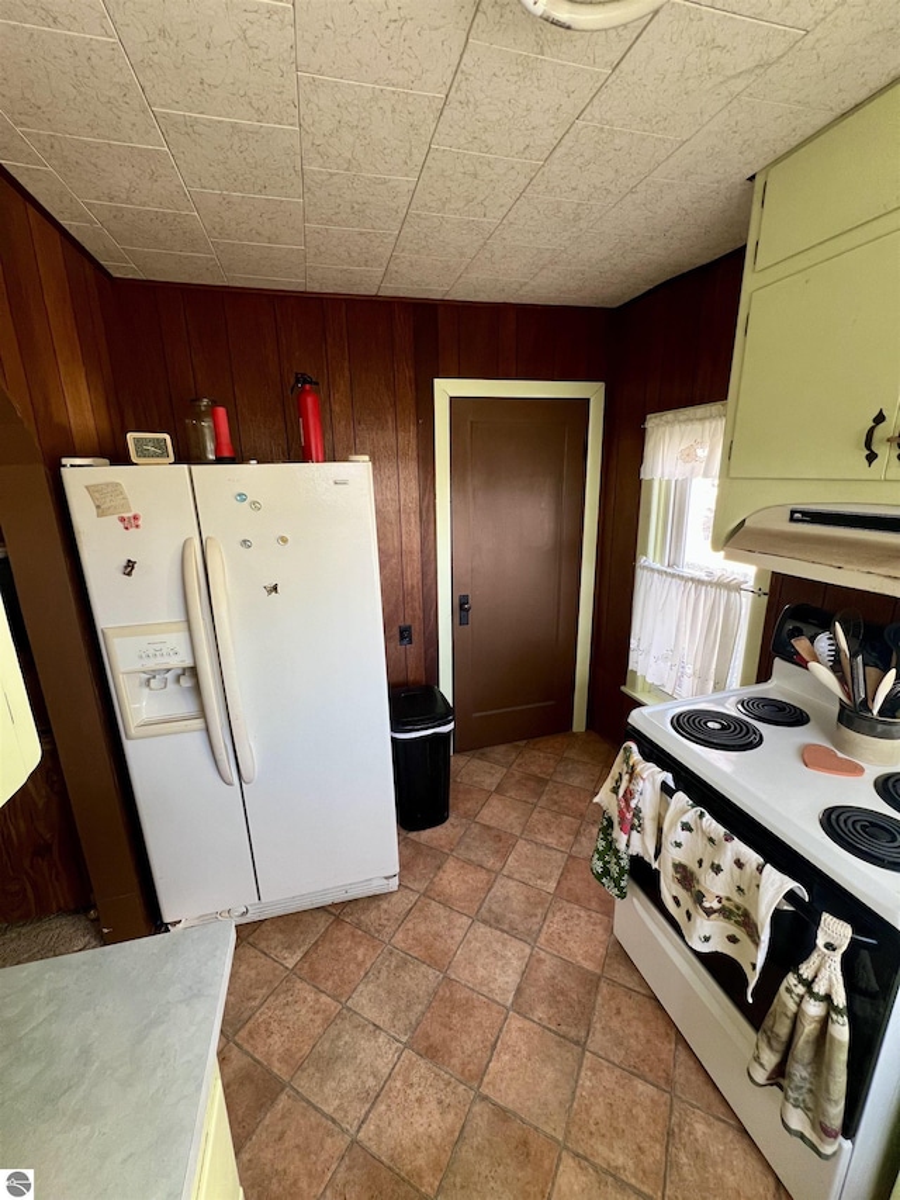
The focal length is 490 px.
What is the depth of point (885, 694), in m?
1.291
